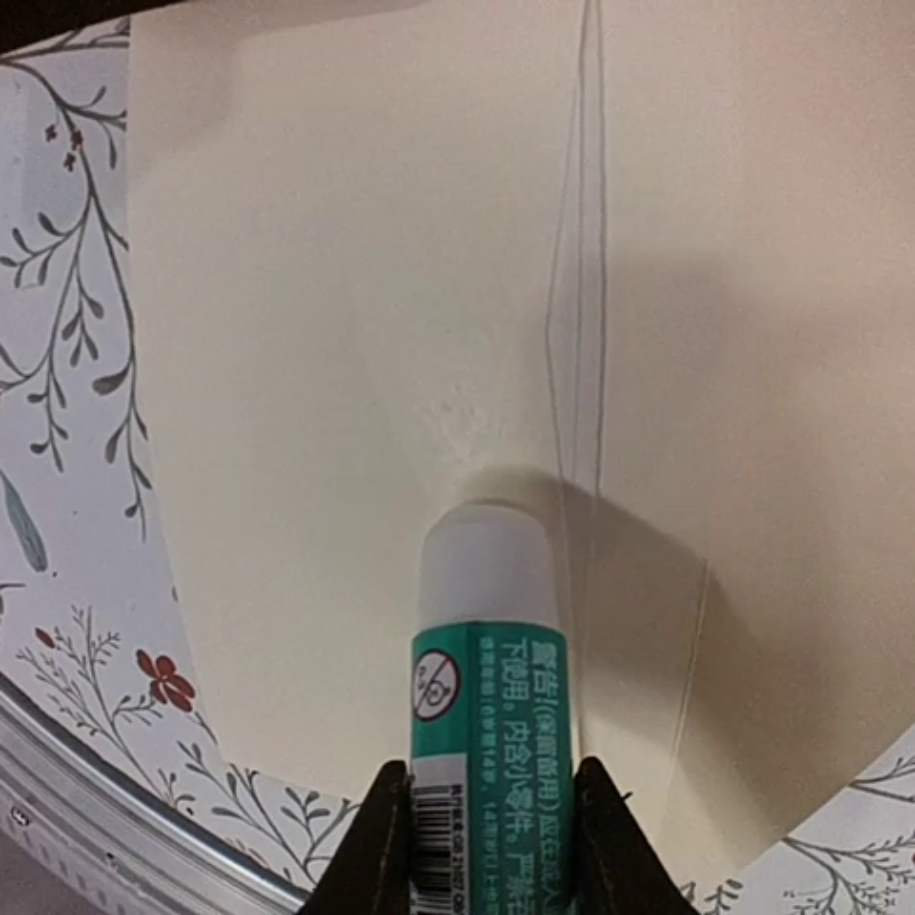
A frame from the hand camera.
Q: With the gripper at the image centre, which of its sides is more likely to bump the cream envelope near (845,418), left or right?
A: right
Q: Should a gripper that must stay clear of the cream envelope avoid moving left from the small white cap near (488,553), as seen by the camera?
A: no
